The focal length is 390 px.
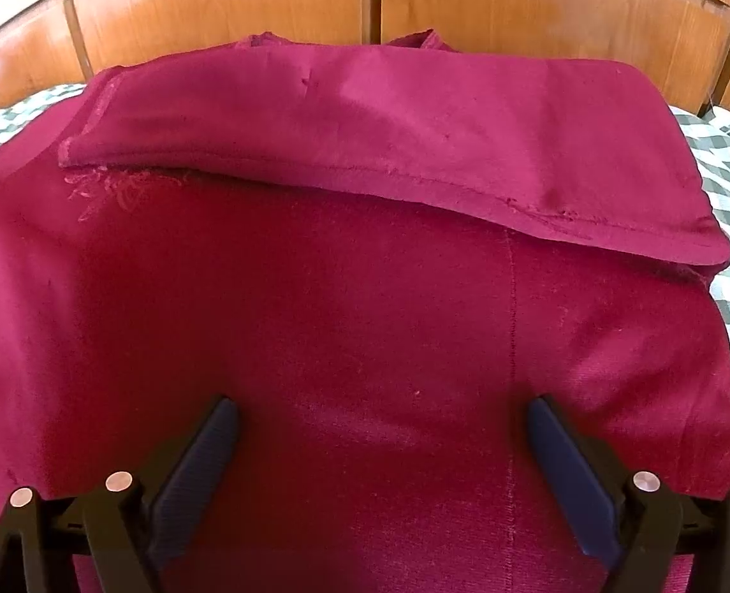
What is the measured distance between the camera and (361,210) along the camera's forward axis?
135mm

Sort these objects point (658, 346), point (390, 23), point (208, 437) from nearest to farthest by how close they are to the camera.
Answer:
point (208, 437), point (658, 346), point (390, 23)

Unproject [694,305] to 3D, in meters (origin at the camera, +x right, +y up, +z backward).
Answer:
(0.126, -0.003, -0.112)

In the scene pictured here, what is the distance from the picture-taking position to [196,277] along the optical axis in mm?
122

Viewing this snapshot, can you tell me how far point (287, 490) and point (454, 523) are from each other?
0.041 metres

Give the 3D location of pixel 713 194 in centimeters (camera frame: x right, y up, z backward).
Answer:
(22.9, 6.9, -17.8)

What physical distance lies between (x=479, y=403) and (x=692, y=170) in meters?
0.160

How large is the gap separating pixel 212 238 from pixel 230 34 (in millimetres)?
345

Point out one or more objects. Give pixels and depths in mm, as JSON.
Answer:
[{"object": "garment", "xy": [359, 318], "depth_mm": 114}]

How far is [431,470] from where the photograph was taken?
8.8 cm

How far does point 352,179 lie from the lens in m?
0.138

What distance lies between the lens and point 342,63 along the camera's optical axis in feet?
0.563

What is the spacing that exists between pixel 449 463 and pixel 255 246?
91 mm

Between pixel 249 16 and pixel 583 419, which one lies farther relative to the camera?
pixel 249 16

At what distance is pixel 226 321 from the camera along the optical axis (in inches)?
4.48

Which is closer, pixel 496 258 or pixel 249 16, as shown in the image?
pixel 496 258

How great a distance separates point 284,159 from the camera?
0.143m

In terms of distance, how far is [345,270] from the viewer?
0.403 ft
